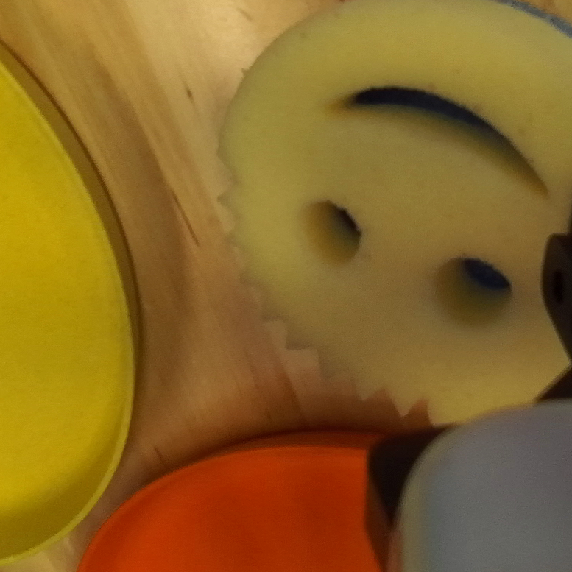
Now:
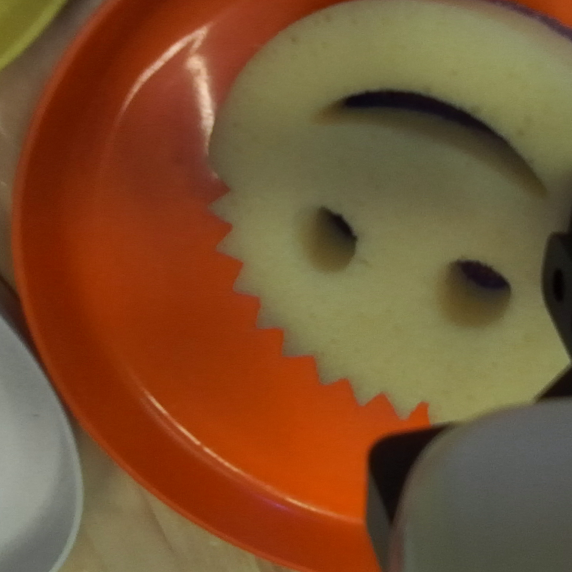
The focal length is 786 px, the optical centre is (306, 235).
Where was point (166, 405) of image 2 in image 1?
out of view
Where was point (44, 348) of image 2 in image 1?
out of view
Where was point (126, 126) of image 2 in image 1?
[147, 558]
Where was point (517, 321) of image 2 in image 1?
moved
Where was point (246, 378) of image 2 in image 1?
out of view
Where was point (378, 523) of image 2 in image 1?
on the gripper
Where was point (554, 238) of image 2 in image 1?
on the gripper
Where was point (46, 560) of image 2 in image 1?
out of view
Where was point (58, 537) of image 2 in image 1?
out of view
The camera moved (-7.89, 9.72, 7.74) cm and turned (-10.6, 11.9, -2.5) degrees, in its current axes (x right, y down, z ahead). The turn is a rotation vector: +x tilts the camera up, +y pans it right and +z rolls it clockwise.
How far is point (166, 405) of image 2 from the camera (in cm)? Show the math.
In image 1: out of view, so can't triangulate
Depth ≈ 28.5 cm
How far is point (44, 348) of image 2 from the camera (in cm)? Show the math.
In image 1: out of view, so can't triangulate
Depth ≈ 25.0 cm
